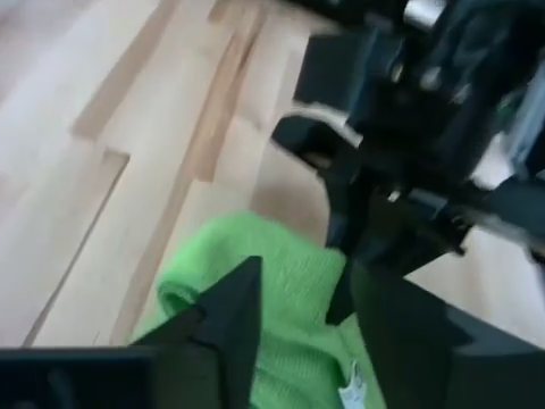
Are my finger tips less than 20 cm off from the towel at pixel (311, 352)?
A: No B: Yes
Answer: B
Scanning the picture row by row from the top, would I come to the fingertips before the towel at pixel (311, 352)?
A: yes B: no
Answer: A
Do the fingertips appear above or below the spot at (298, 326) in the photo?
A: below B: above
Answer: B
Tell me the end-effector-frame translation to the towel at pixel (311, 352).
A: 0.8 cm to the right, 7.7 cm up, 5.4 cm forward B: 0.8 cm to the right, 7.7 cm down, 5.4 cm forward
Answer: B
